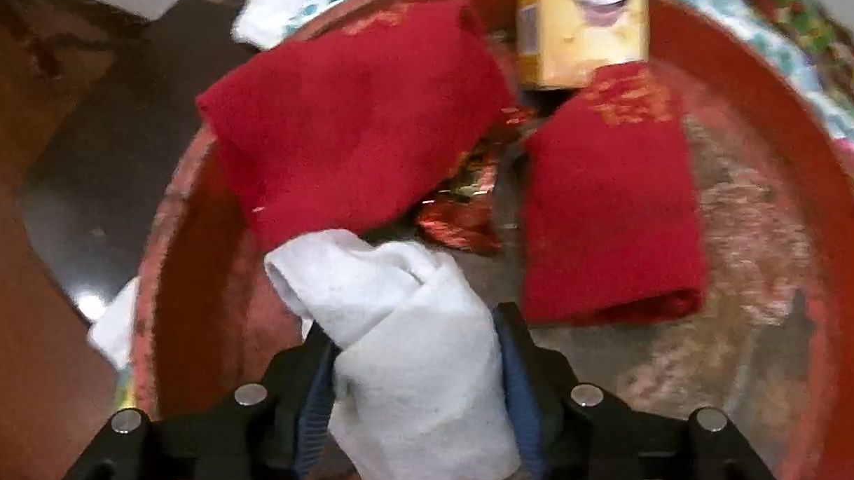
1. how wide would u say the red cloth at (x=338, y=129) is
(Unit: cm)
roughly 6.3 cm
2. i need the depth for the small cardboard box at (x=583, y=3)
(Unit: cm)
Close to 15.2 cm.
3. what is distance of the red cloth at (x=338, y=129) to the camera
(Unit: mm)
About 131 mm.
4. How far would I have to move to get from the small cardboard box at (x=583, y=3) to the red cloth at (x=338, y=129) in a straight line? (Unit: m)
Around 0.110 m, point to point.
